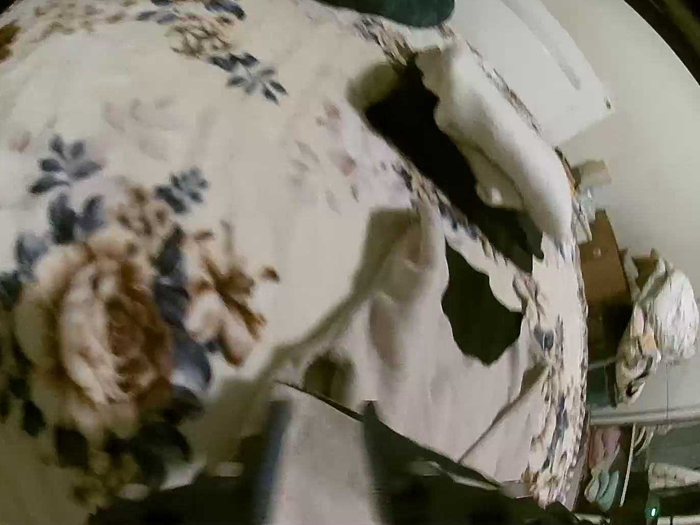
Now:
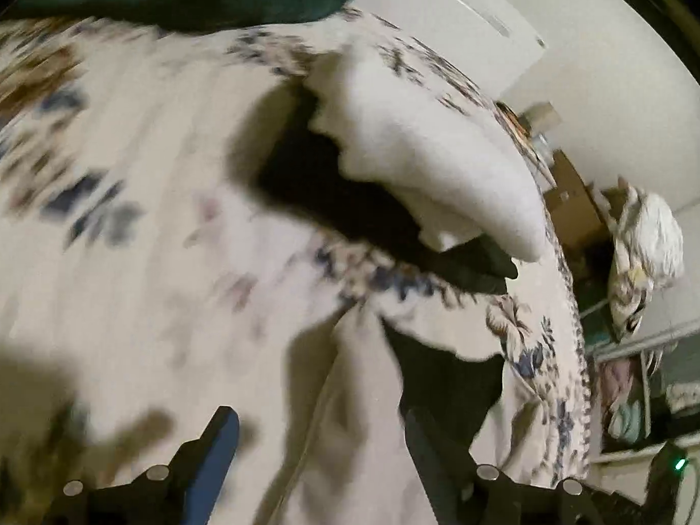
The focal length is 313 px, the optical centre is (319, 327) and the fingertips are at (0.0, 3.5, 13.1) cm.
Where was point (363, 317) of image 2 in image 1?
[427, 223]
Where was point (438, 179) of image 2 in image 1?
[498, 140]
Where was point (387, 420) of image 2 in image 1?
[434, 299]
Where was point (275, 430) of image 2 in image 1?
[349, 263]
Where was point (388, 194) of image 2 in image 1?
[458, 150]
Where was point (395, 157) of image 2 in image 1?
[473, 117]
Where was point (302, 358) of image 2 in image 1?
[380, 225]
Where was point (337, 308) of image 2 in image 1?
[409, 207]
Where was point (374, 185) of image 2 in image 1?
[450, 139]
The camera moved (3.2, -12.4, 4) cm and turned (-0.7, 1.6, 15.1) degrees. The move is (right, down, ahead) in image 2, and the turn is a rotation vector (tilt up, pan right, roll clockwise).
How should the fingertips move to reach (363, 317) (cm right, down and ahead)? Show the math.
Same point in image 1: (427, 223)
Lens distortion: too large to triangulate
Depth by eye ≈ 25.0 cm
Right of the camera = (x - centre x) * depth / focal length = (363 - 319) * 25.0 / 313 = 3.5 cm
Down from the camera = (y - centre y) * depth / focal length = (317 - 327) * 25.0 / 313 = -0.8 cm
From the fingertips = (right, down, depth) - fingertips = (3.5, -0.8, 25.0) - (0.0, 3.5, 13.1) = (3.5, -4.3, 11.9) cm
Between the fingers? no
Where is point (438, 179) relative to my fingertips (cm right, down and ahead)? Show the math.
Same point in image 1: (498, 140)
Lens distortion: too large to triangulate
Depth by eye ≈ 19.8 cm
Right of the camera ≈ 8.6 cm
Down from the camera ≈ -10.8 cm
From the fingertips = (right, down, depth) - fingertips = (8.6, -10.8, 19.8) - (0.0, 3.5, 13.1) = (8.6, -14.3, 6.7) cm
Between the fingers? no
